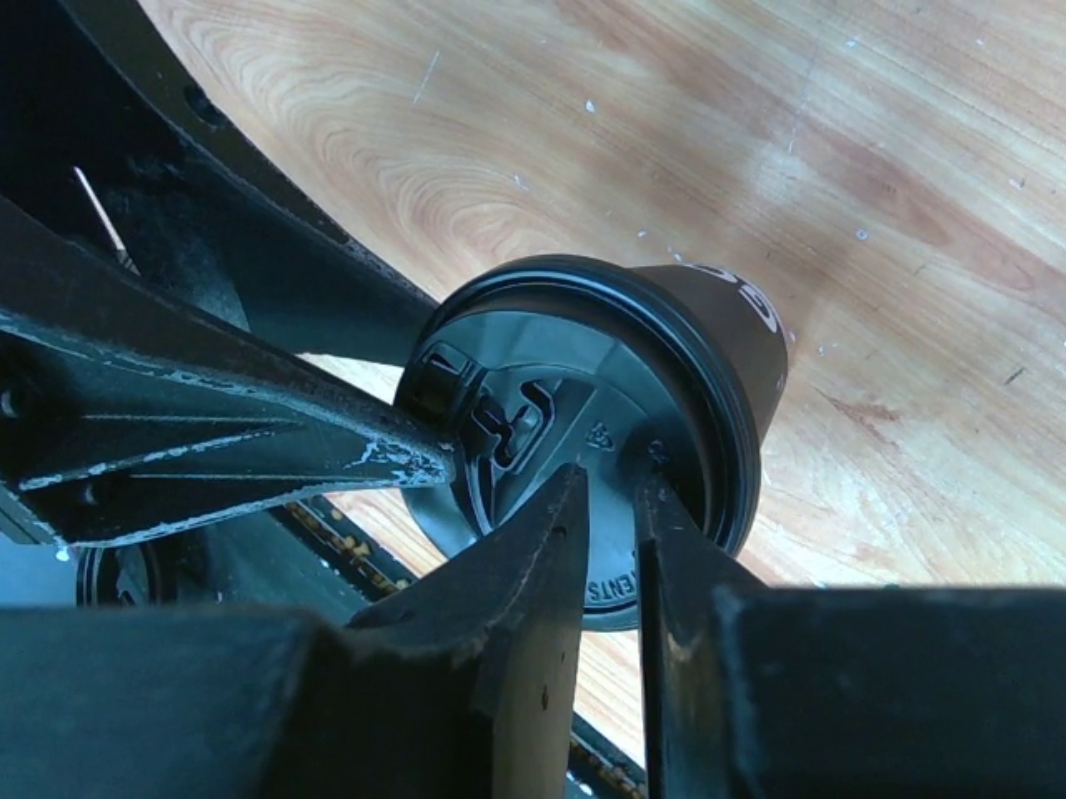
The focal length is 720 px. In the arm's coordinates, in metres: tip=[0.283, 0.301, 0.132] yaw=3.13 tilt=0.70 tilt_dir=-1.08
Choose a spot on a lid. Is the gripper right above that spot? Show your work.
Lid: pixel (607, 357)
Spot straight below the gripper: (615, 477)
Error right in the picture ≈ 0.000 m
Error up in the picture ≈ 0.027 m
Picture right, in the arm's axes = (cos(yaw), sin(yaw)) = (cos(3.13), sin(3.13)) = (-1.000, 0.012)
Picture up, in the arm's axes = (-sin(yaw), cos(yaw)) = (-0.012, -1.000)
Move = error right · picture right + error up · picture up = 0.000 · (-1.000, 0.012) + 0.027 · (-0.012, -1.000) = (0.000, -0.027) m
Target = tip + move = (0.283, 0.301) + (0.000, -0.027) = (0.283, 0.274) m
Distance to move = √(0.000² + (-0.027)²) = 0.027 m
Lined up (within 0.02 m)? 0.027 ≥ 0.02, so no
